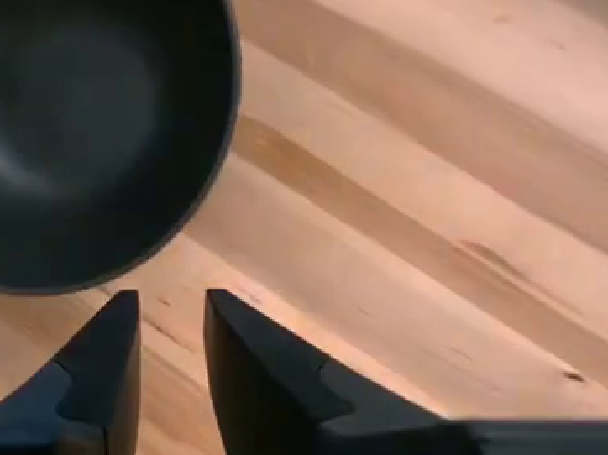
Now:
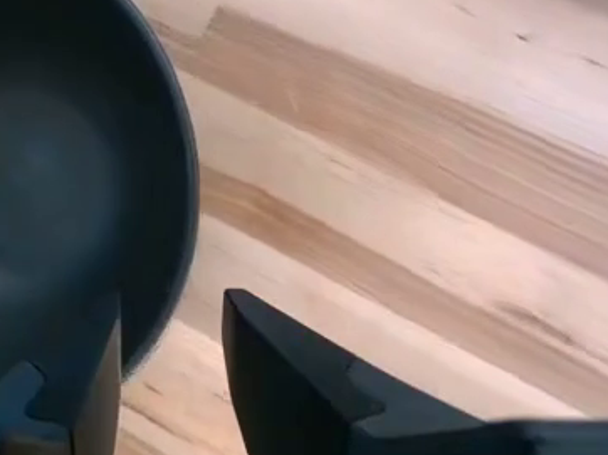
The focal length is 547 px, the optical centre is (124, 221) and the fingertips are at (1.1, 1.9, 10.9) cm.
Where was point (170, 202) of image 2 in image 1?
[206, 134]
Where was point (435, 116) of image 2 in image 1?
[427, 79]
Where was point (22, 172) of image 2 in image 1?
[74, 92]
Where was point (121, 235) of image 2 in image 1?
[152, 151]
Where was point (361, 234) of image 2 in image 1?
[358, 175]
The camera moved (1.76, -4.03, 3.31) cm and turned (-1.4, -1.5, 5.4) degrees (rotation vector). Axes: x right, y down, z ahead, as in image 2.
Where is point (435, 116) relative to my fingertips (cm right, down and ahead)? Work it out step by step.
Same point in image 1: (427, 79)
Lens distortion: small
Without the rotation = (427, 79) rotated by (1.4, 1.5, -5.4) degrees = (433, 33)
Disparity in y = 33 - 116 = -83 px
Pixels from centre = 33 - 221 = -188 px
Depth = (focal length * move down - pixels from centre * move ahead) / disparity = (547 * (-4.03) - (-188) * 3.31) / (-83) = (-2204.41 - (-622.28)) / (-83) = -1582.13 / (-83) = 19.1 cm
Right of the camera = (x - centre x) * depth / focal length = (435 - 124) * 19.1 / 547 = 10.9 cm
Down from the camera = (y - centre y) * depth / focal length = (116 - 221) * 19.1 / 547 = -3.7 cm
From the fingertips = (right, down, depth) - fingertips = (10.9, -3.7, 19.1) - (1.1, 1.9, 10.9) = (9.8, -5.6, 8.2) cm
Would the fingertips close on that exact spot? no
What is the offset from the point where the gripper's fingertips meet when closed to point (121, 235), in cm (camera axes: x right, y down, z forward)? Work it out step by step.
Same point in image 1: (152, 151)
Lens distortion: small
Without the rotation = (152, 151) rotated by (1.4, 1.5, -5.4) degrees = (159, 134)
Disparity in y = 134 - 235 = -101 px
Pixels from centre = 134 - 221 = -87 px
Depth = (focal length * move down - pixels from centre * move ahead) / disparity = (547 * (-4.03) - (-87) * 3.31) / (-101) = (-2204.41 - (-287.97)) / (-101) = -1916.44 / (-101) = 19.0 cm
Right of the camera = (x - centre x) * depth / focal length = (121 - 124) * 19.0 / 547 = -0.1 cm
Down from the camera = (y - centre y) * depth / focal length = (235 - 221) * 19.0 / 547 = 0.5 cm
From the fingertips = (right, down, depth) - fingertips = (-0.1, 0.5, 19.0) - (1.1, 1.9, 10.9) = (-1.2, -1.4, 8.1) cm
Would the fingertips close on that exact spot? no
